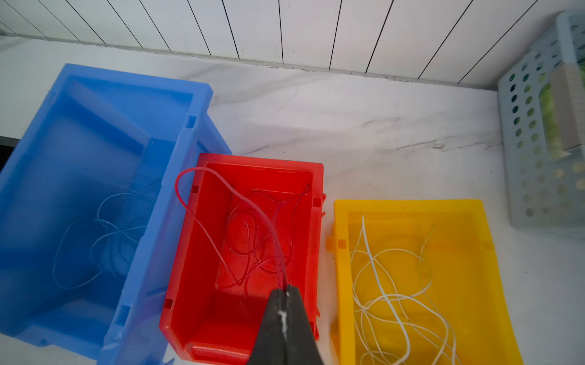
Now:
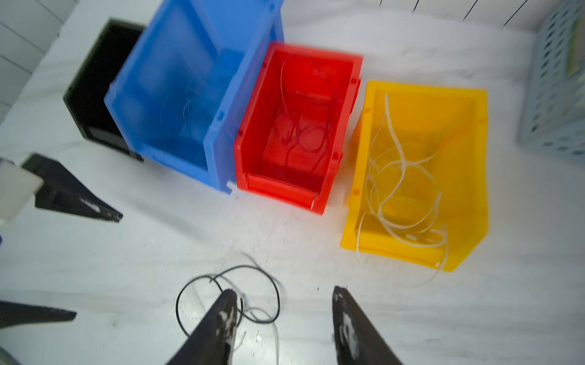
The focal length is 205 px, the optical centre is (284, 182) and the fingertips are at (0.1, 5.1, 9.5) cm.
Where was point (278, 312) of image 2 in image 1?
out of view
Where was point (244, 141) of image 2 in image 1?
[175, 311]
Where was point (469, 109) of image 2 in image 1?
[466, 223]
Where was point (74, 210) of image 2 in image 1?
out of view
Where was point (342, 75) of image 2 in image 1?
[303, 183]
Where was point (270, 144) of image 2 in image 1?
[222, 272]
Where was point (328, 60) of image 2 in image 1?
[281, 170]
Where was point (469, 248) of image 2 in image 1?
out of view
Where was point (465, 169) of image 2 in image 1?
[479, 305]
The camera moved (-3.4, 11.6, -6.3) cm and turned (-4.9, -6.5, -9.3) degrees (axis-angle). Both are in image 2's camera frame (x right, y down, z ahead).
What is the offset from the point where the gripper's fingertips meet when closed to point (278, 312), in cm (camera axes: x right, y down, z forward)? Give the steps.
Same point in image 1: out of view, so can't triangulate
Depth by eye: about 26.5 cm
Right of the camera: about -0.7 cm
Down from the camera: about 15.7 cm
Offset = (right, down, depth) - fingertips = (-0.7, 15.7, 26.5) - (0.1, 5.1, 9.5) = (-0.8, 10.6, 17.0) cm
Is that point where the fingertips would close? no
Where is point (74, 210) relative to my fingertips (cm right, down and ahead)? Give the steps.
Same point in image 1: out of view, so can't triangulate
Depth by eye: about 20.5 cm
Right of the camera: about -21.1 cm
Down from the camera: about 2.6 cm
Offset = (right, down, depth) - fingertips = (-21.1, 2.6, 20.5) - (0.1, 5.1, 9.5) = (-21.2, -2.5, 11.0) cm
Is that point where the fingertips would close? no
